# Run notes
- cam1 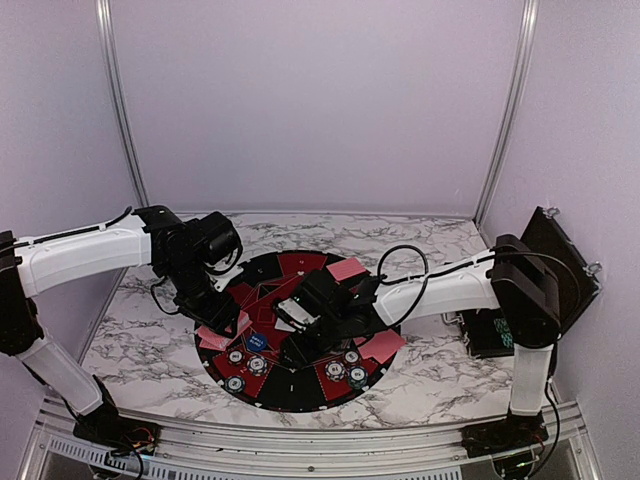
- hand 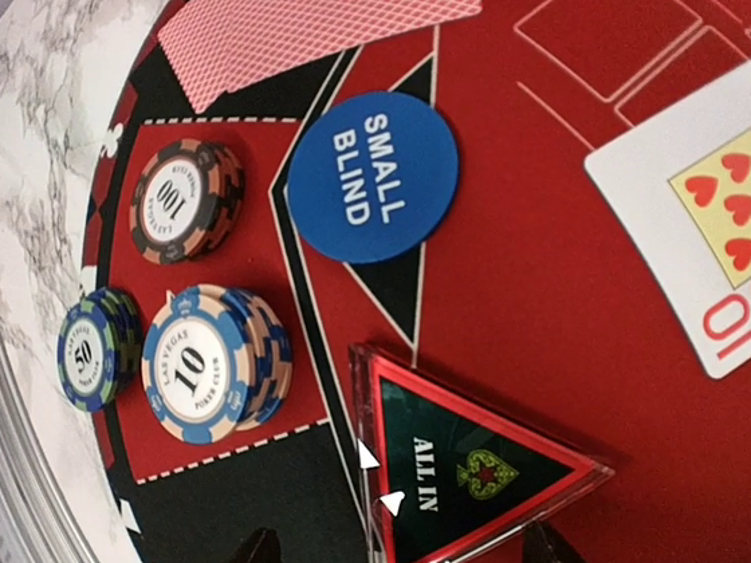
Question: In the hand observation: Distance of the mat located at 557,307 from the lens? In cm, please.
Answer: Close to 10.5 centimeters.

